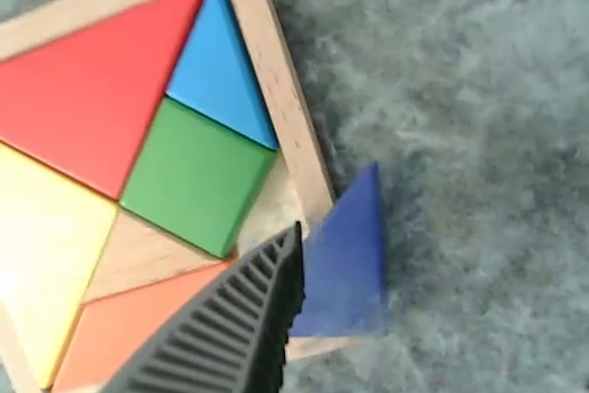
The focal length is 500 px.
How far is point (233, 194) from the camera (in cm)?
14.4
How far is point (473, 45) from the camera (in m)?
0.140
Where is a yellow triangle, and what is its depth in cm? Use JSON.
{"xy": [32, 249], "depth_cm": 15.3}
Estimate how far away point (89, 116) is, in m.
0.145
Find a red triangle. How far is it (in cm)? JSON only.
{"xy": [94, 82], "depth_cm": 14.4}
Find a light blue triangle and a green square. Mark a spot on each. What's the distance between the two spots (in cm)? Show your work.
Light blue triangle: at (216, 66), depth ~ 14.1 cm
Green square: at (195, 176), depth ~ 14.5 cm
Difference across the image ~ 3.2 cm
Depth difference = 14.5 - 14.1 = 0.4 cm
Distance = sqrt(difference across the image**2 + depth difference**2) = sqrt(3.2**2 + 0.4**2) = 3.2 cm
